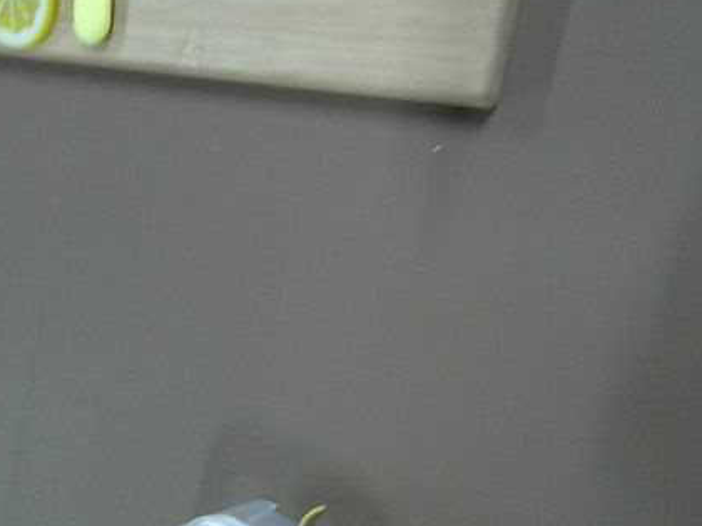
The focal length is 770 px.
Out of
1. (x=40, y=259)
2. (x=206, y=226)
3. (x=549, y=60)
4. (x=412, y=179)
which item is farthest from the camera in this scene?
(x=40, y=259)

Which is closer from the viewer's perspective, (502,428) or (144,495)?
(502,428)

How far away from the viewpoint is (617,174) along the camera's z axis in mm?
286

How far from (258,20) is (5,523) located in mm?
320

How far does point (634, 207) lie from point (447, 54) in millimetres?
91

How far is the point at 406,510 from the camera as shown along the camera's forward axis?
32.4 centimetres

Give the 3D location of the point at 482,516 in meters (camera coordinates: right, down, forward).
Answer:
(0.053, 0.103, 0.308)

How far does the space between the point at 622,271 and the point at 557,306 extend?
2.7 centimetres

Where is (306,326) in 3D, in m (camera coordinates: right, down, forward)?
(-0.020, 0.029, 0.348)

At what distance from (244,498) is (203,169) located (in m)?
0.16

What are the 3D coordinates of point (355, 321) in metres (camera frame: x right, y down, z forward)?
(0.002, 0.026, 0.337)

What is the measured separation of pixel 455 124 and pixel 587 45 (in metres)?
0.06

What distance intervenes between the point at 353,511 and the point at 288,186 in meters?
0.15

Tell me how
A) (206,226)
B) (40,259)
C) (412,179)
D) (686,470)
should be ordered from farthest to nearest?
(40,259) → (206,226) → (412,179) → (686,470)

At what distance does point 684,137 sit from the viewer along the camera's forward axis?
275 mm

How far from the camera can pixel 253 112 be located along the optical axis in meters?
0.36

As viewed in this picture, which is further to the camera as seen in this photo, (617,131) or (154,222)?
(154,222)

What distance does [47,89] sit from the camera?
1.404ft

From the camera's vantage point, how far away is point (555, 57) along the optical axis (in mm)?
297

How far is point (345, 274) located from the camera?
1.113 feet

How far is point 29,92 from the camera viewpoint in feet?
1.43

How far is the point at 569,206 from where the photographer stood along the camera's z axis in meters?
0.29

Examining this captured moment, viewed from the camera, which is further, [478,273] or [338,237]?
[338,237]
